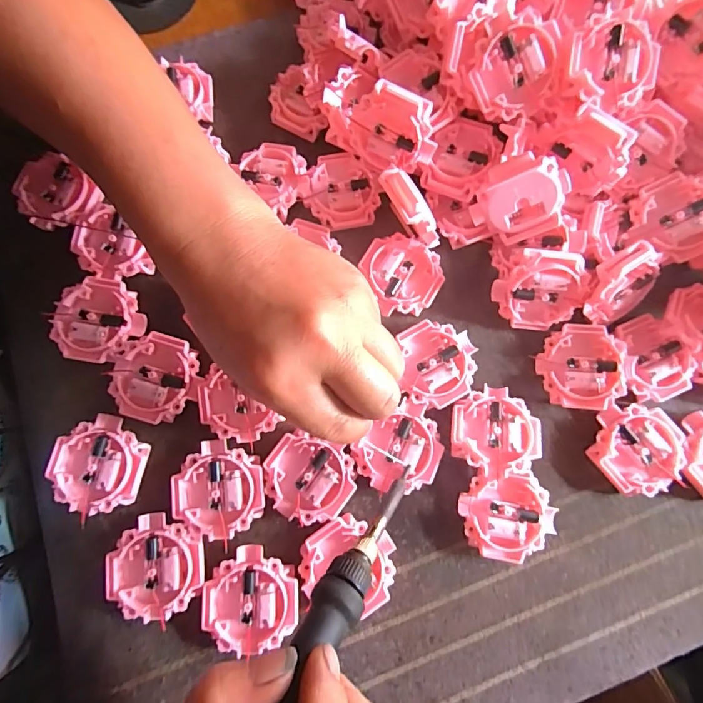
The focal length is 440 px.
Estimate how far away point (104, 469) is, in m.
0.253
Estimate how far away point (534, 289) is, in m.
0.264
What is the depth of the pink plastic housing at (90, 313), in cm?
27.2
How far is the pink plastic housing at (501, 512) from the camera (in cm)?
26.1
